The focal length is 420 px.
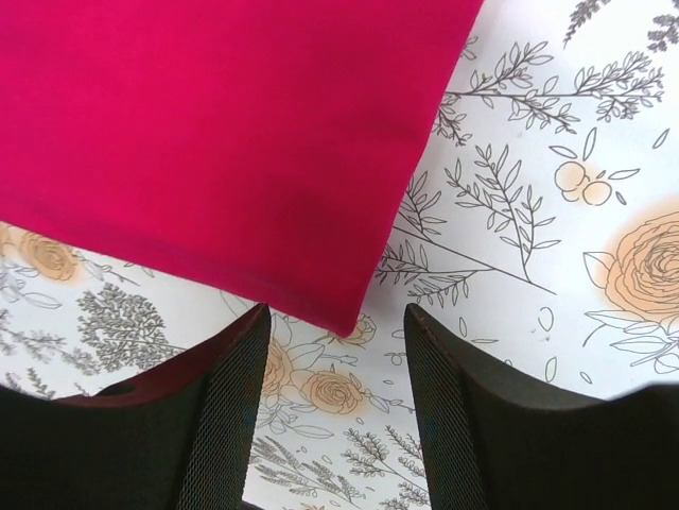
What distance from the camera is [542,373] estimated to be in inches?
6.55

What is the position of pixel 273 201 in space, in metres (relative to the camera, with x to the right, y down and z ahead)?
(-0.024, -0.021, 0.150)

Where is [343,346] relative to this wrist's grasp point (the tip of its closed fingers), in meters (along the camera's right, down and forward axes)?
(0.003, 0.018, 0.031)

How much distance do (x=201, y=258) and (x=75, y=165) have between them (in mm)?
57

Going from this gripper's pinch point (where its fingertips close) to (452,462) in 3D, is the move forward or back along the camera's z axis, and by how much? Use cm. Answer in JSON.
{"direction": "back", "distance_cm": 6.6}

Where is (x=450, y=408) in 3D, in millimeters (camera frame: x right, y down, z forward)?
(23, 30, 85)

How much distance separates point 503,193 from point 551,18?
0.167ft

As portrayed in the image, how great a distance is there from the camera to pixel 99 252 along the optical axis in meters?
0.173

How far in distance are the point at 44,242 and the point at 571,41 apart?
0.720 ft

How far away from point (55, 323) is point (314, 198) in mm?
161

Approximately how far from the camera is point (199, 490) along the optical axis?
0.250 feet

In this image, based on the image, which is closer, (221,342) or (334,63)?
(221,342)

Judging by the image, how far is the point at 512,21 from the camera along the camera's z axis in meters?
0.116

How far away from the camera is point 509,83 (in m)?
0.123

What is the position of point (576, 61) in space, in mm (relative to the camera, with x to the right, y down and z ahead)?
(67, -56, 117)

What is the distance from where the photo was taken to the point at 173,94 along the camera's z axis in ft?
0.456

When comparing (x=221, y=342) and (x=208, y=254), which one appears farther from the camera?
(x=208, y=254)

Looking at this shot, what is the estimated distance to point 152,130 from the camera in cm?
14.5

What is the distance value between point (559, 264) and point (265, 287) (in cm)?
11.0

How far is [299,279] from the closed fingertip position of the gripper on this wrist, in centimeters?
2.3

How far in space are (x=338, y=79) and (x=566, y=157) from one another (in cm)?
7.5

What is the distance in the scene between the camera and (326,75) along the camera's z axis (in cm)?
12.9

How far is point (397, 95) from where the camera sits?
0.129 m

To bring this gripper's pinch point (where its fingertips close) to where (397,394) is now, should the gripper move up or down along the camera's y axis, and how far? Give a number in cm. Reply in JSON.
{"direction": "down", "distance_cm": 4.1}

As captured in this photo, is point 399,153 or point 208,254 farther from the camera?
point 208,254

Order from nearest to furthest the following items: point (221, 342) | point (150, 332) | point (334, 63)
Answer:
point (221, 342) < point (334, 63) < point (150, 332)

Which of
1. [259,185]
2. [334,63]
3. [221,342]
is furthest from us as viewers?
[259,185]
